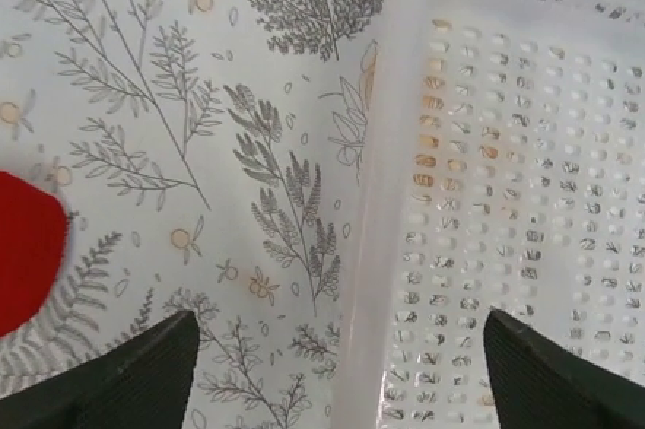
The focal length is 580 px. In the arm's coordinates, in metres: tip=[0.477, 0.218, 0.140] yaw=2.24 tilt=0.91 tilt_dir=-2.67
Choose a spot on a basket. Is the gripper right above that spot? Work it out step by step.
Basket: pixel (588, 155)
Spot straight below the gripper: (277, 291)
Error right in the picture ≈ 0.164 m
Error up in the picture ≈ 0.070 m
Picture right, in the arm's axes = (cos(yaw), sin(yaw)) = (cos(2.24), sin(2.24)) = (-0.620, 0.784)
Picture up, in the arm's axes = (-sin(yaw), cos(yaw)) = (-0.784, -0.620)
Move = error right · picture right + error up · picture up = 0.164 · (-0.620, 0.784) + 0.070 · (-0.784, -0.620) = (-0.157, 0.085) m
Target = tip + move = (0.477, 0.218) + (-0.157, 0.085) = (0.320, 0.303) m
Distance to move = √((-0.157)² + 0.085²) = 0.179 m
Lined up (within 0.02 m)? 0.179 ≥ 0.02, so no
